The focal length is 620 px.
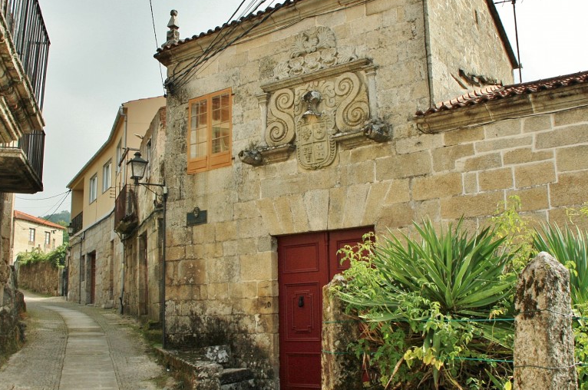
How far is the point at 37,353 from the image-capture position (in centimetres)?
979

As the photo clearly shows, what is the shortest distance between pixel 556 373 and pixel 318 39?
23.0 ft

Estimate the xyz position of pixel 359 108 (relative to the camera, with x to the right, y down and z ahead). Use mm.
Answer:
(885, -1168, 8368)

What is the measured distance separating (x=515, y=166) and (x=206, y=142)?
4.94 metres

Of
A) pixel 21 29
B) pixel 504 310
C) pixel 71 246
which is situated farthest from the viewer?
pixel 71 246

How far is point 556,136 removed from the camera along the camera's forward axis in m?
6.88

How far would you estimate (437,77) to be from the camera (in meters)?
8.06

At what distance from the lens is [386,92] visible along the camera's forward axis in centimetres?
823

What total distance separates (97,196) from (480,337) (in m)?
22.5

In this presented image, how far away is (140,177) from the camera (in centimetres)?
1083

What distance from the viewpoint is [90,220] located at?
24.3 metres

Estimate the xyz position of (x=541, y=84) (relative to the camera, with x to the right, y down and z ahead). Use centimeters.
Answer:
(279, -124, 701)

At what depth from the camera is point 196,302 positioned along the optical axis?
9.73 meters

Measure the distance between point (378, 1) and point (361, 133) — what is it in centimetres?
189

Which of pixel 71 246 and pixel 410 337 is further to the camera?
pixel 71 246

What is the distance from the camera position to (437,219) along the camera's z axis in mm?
7489

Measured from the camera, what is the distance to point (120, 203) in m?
17.4

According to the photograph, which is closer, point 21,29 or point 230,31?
point 21,29

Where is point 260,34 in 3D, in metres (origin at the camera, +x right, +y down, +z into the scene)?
(-0.52, -2.49, 9.60)

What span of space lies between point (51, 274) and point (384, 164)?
26218 mm

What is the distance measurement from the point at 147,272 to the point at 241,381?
6.53 metres

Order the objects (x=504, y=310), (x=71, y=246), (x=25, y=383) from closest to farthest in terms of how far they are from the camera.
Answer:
(x=504, y=310) < (x=25, y=383) < (x=71, y=246)

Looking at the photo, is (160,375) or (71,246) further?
(71,246)
